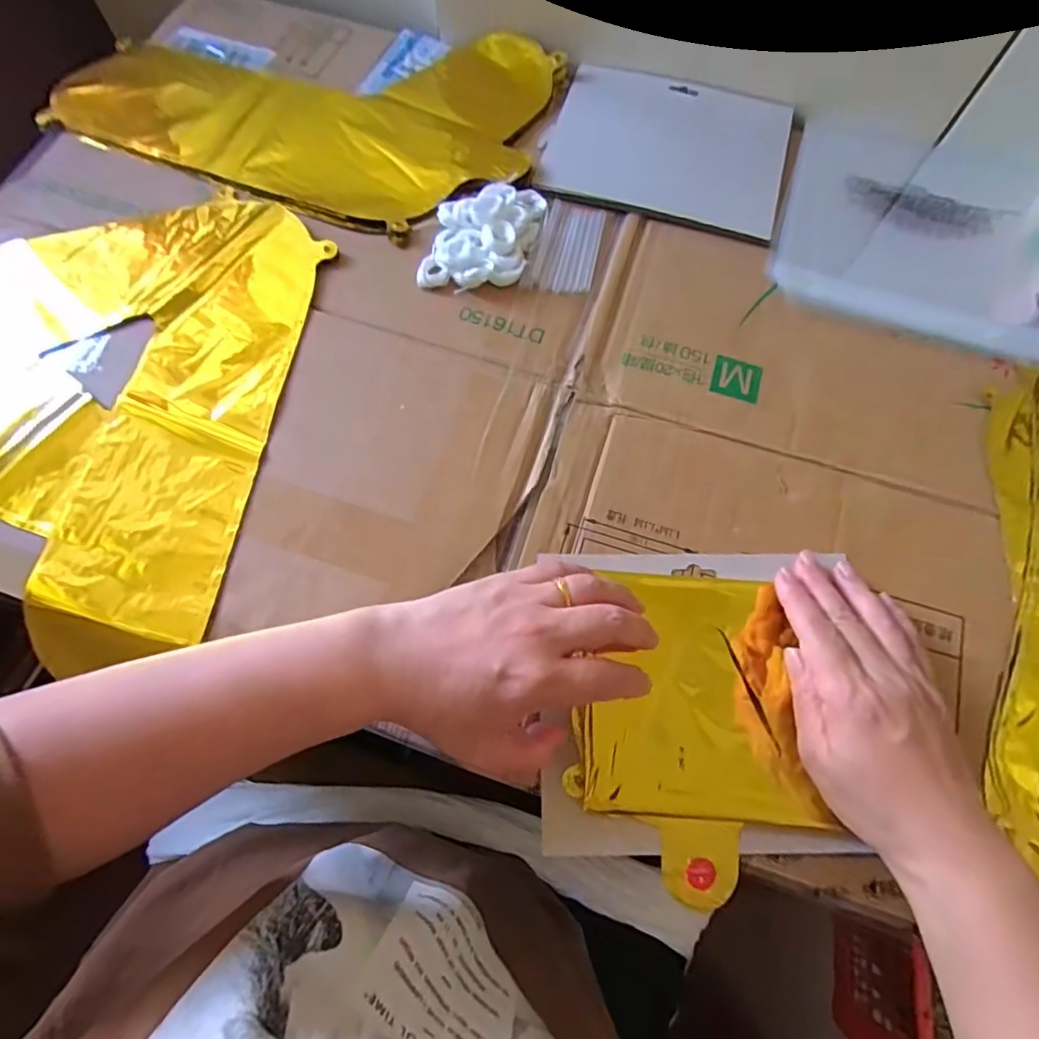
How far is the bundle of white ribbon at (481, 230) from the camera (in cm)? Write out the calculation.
Endpoints: (417, 286), (546, 201)
Real span ≈ 11.8 cm
Span in pixels = √((546 - 417)² + (286 - 201)²) = 154 px
Focal length ≈ 580 px
Depth = focal length × real span / span in pixels = 580 × 11.8 / 154 = 44.4 cm
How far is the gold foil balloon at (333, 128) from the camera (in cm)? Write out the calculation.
Endpoints: (39, 118), (553, 99)
Real span ≈ 44.3 cm
Span in pixels = √((553 - 39)² + (118 - 99)²) = 514 px
Depth = focal length × real span / span in pixels = 580 × 44.3 / 514 = 50.0 cm
